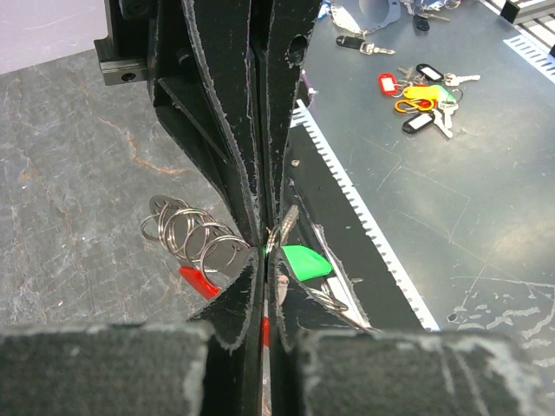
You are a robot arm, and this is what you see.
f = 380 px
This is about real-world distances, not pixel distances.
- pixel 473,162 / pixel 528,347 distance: 22 centimeters.
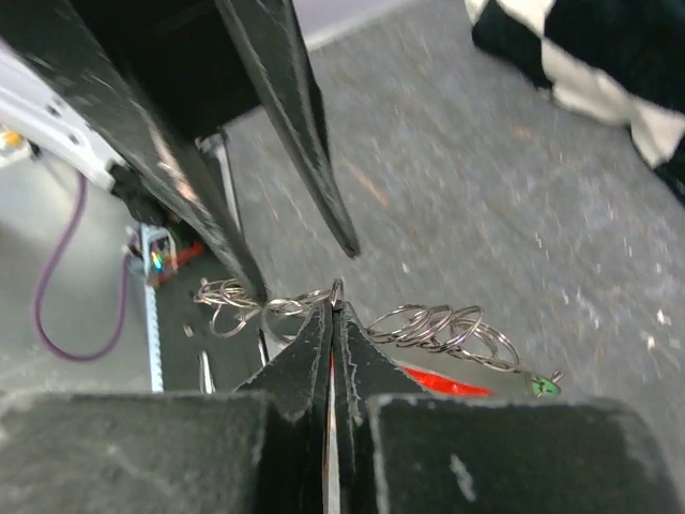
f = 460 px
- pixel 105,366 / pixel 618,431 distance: 56 centimeters.
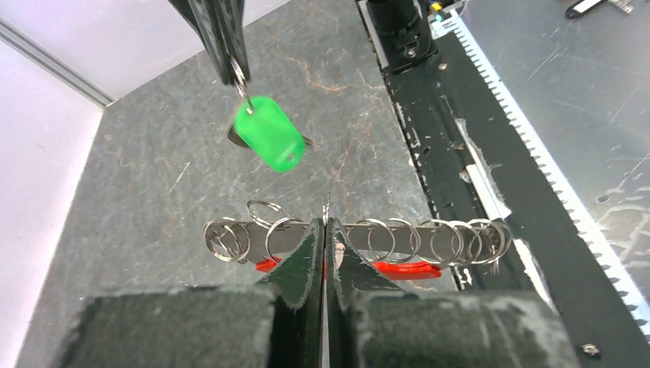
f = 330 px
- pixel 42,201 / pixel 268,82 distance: 55 centimeters.
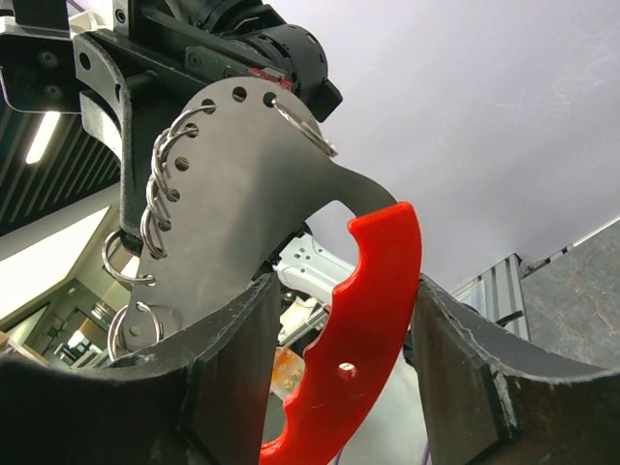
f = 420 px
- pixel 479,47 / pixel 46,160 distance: 399 centimeters.
